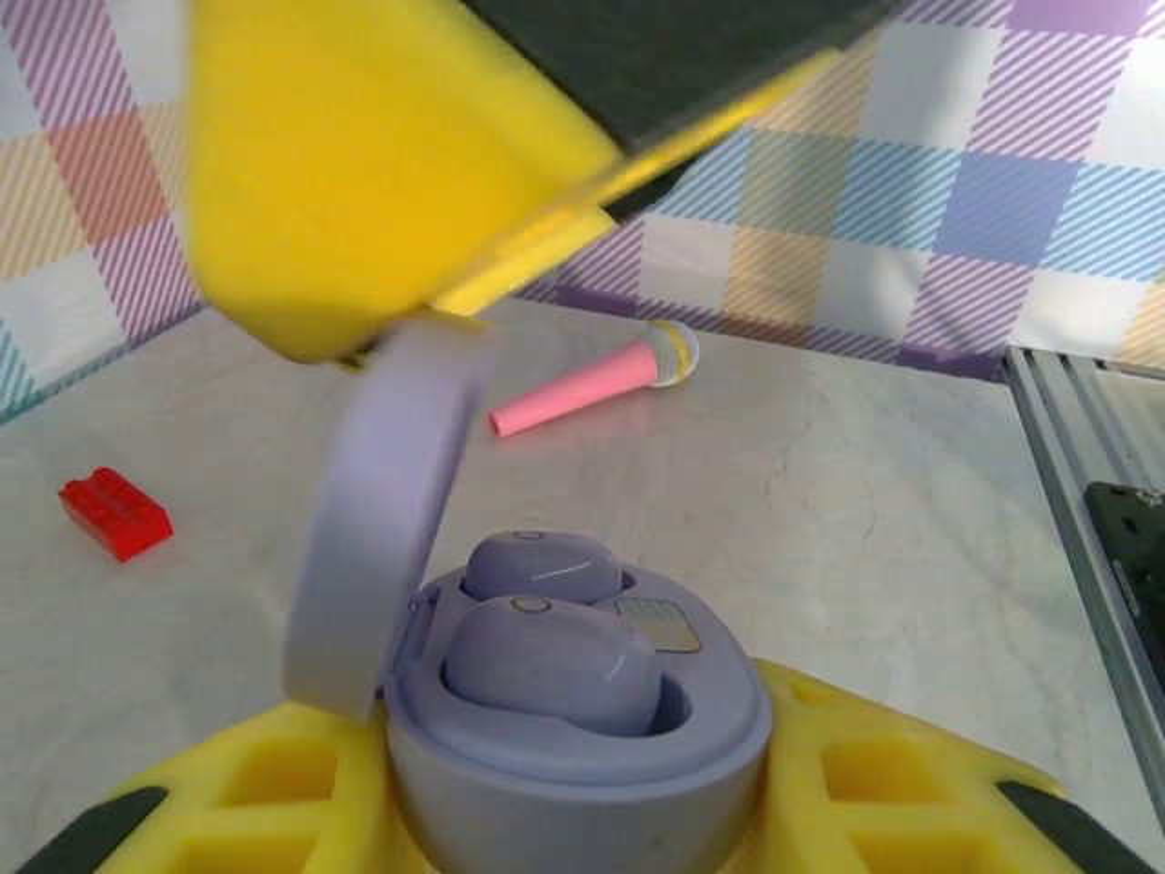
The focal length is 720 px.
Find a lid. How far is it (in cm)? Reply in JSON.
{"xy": [374, 547], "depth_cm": 5.3}
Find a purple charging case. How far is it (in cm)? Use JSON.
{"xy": [583, 756], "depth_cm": 5.7}
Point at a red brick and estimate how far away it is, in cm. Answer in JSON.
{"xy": [113, 510], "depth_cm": 40.6}
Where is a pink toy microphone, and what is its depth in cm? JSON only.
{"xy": [592, 379], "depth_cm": 52.7}
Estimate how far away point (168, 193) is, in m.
0.634
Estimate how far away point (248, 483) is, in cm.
46.1
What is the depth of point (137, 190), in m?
0.602
